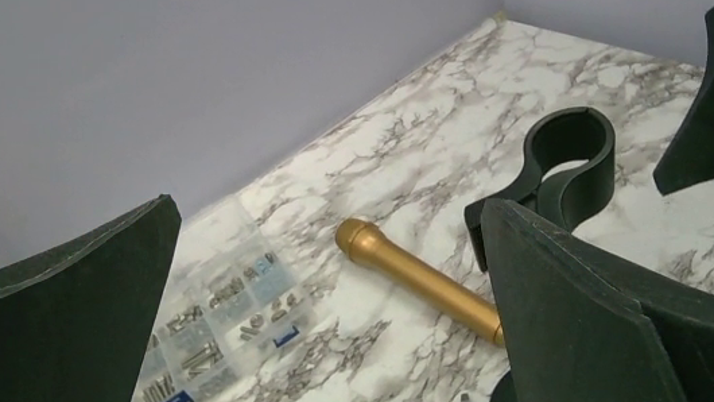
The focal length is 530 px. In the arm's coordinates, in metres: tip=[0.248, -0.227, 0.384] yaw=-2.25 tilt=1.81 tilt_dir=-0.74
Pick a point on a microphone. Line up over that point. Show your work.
Microphone: at (420, 278)
Where the gripper would land: below the picture
Error right in the picture ≈ -0.010 m
Error up in the picture ≈ 0.246 m
Picture right, in the arm's axes = (cos(yaw), sin(yaw)) = (cos(-2.25), sin(-2.25)) = (-0.628, -0.778)
Picture up, in the arm's axes = (-sin(yaw), cos(yaw)) = (0.778, -0.628)
Move = error right × picture right + error up × picture up = -0.010 × (-0.628, -0.778) + 0.246 × (0.778, -0.628) = (0.198, -0.147) m
Goal = tip + move = (0.248, -0.227) + (0.198, -0.147) = (0.446, -0.374) m
Length of the move = √(0.198² + (-0.147)²) = 0.247 m
Lined up before moving (within 0.02 m)? 0.247 ≥ 0.02, so no
